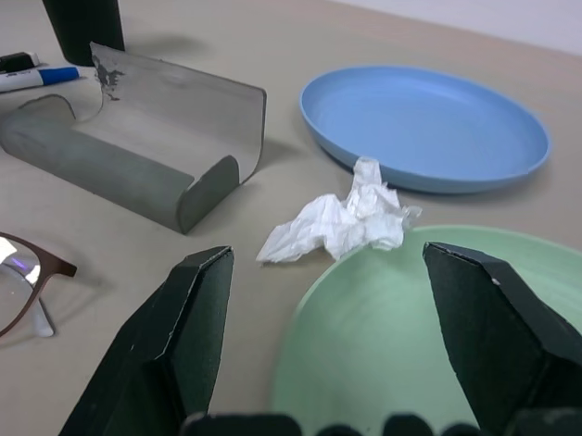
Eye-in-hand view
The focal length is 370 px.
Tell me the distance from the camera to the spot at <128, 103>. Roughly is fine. about 28 centimeters
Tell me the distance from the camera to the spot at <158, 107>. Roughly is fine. about 27 centimeters
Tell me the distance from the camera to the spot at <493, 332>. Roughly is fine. about 7 centimeters
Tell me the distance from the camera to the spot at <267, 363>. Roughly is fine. about 14 centimeters
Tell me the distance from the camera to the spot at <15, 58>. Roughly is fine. about 33 centimeters
